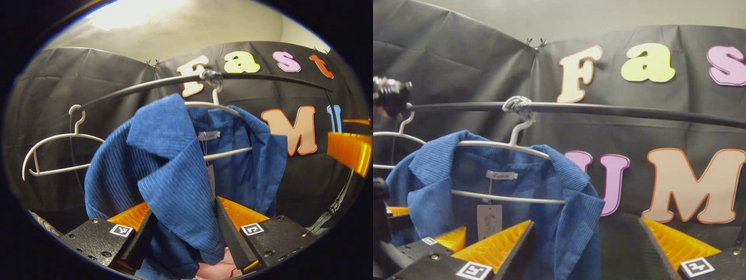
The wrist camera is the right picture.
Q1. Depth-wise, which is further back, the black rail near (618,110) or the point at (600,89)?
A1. the point at (600,89)

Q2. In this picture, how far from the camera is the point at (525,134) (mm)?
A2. 1045 mm

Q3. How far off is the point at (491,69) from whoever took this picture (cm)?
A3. 97.3 cm

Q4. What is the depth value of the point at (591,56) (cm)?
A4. 92.7 cm

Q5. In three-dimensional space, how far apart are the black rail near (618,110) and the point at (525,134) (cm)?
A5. 80.9 cm

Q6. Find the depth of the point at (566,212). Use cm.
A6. 28.6 cm

